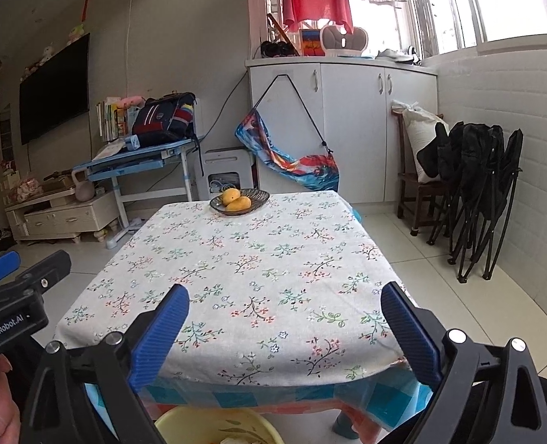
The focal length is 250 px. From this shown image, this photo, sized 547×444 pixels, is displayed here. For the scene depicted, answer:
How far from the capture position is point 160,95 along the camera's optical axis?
1.450 m

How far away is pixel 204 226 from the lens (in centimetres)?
52.7

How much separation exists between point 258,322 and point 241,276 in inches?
4.03

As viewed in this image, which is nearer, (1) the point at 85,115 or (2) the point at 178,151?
(2) the point at 178,151

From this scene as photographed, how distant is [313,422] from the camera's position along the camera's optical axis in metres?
0.442

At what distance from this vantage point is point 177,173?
1612 millimetres

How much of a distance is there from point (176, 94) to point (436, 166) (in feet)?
4.799

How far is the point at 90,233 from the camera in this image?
1.588m

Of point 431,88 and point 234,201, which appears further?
point 431,88

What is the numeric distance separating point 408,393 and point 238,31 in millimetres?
1870

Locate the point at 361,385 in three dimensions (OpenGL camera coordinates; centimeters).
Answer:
(11.3, -21.9, -26.1)

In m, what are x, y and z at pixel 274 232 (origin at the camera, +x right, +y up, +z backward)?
(0.002, -0.020, -0.476)

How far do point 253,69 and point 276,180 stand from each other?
0.664 m

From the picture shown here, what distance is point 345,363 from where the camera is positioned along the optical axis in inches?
8.87

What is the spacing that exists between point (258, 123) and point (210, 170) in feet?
1.294

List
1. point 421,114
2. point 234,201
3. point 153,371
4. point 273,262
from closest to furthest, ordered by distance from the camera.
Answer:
point 153,371
point 273,262
point 234,201
point 421,114

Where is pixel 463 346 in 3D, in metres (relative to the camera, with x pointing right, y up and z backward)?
(0.061, -0.041, -0.055)

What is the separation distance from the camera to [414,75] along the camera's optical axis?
1.145 m

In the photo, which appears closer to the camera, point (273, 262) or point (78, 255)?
point (273, 262)

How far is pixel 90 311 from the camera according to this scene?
0.271m

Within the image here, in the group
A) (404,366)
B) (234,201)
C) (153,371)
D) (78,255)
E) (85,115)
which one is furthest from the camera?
(85,115)

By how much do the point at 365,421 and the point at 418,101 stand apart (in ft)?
5.265

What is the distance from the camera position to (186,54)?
1.337 m
